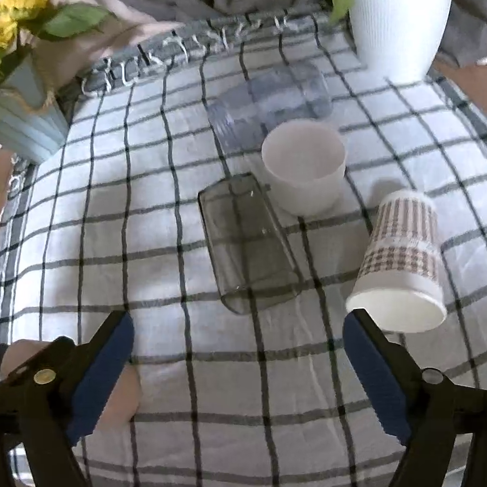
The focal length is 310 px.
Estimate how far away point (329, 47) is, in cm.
39.2
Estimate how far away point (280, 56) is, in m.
0.402
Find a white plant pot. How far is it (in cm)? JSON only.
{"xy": [400, 20], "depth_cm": 24.7}
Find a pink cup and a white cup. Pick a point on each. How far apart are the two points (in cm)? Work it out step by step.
Pink cup: at (123, 396), depth ≈ 21.0 cm
White cup: at (306, 167), depth ≈ 23.0 cm
Difference across the image ≈ 23.4 cm
Depth difference = 23.0 - 21.0 = 2.0 cm
Total distance = sqrt(difference across the image^2 + depth difference^2) = sqrt(23.4^2 + 2.0^2) = 23.5 cm
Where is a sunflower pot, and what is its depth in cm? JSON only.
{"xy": [21, 112], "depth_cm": 33.2}
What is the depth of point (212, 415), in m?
0.212
